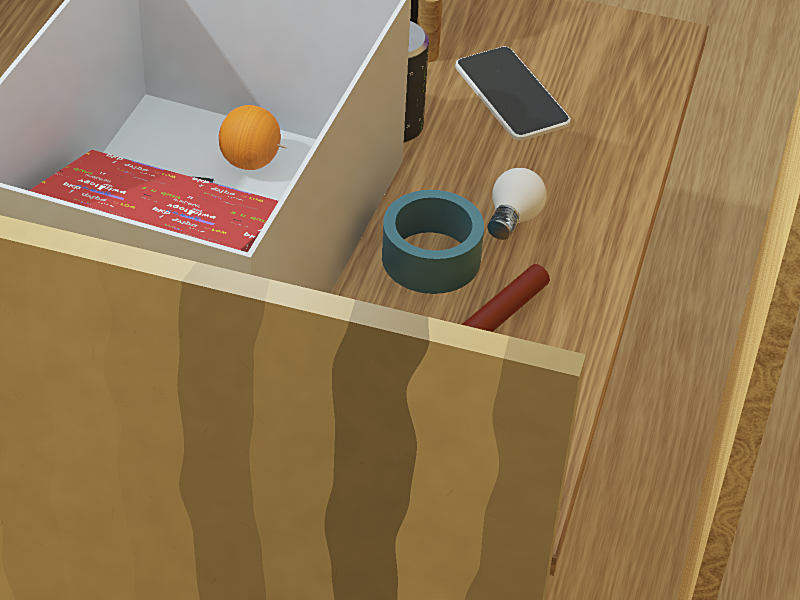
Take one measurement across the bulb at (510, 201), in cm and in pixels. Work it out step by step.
Real span ≈ 5.0 cm
Edges: (494, 185), (529, 219)
Span in pixels = √((529 − 494)² + (219 − 185)²) = 49 px
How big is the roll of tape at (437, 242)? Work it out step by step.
Real span ≈ 9.7 cm
Edges: (382, 242), (482, 242)
Span in pixels = 482 − 382 = 100 px
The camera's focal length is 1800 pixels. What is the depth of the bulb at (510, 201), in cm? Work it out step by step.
Depth = focal length × real span ÷ span in pixels = 1800 × 5.0 ÷ 49 = 183.7 cm
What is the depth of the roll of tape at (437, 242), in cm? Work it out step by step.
Depth = focal length × real span ÷ span in pixels = 1800 × 9.7 ÷ 100 = 174.6 cm
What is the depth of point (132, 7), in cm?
186.2
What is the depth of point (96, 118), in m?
1.851
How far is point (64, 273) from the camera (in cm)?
121.0
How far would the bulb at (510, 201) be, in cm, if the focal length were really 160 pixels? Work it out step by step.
Depth = focal length × real span ÷ span in pixels = 160 × 5.0 ÷ 49 = 16.3 cm
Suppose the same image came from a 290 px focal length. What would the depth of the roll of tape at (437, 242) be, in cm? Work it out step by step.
Depth = focal length × real span ÷ span in pixels = 290 × 9.7 ÷ 100 = 28.1 cm
